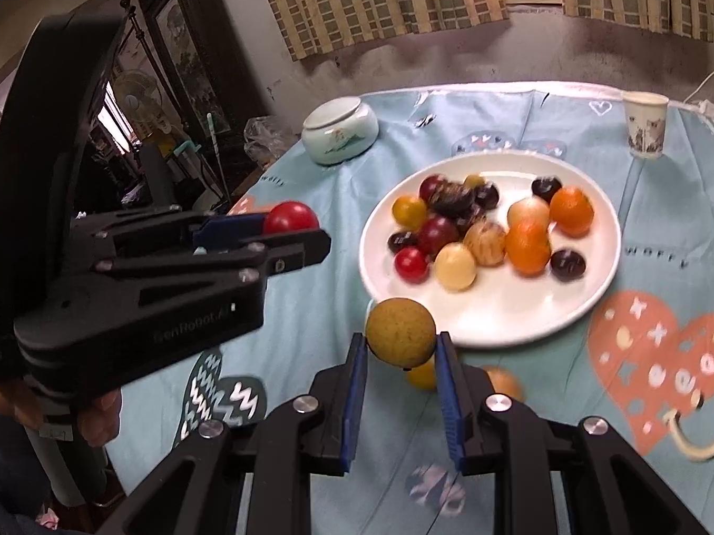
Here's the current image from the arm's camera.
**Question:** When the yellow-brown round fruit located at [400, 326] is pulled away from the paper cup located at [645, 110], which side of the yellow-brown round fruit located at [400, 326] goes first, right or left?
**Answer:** left

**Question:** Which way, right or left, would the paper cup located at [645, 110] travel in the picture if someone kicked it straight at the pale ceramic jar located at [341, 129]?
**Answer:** left

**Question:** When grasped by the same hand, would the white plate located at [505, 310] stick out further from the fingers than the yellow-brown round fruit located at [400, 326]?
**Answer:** yes

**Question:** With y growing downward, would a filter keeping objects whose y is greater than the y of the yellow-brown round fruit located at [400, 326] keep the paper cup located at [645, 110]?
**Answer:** no

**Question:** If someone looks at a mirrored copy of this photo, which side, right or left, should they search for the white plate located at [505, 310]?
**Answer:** left

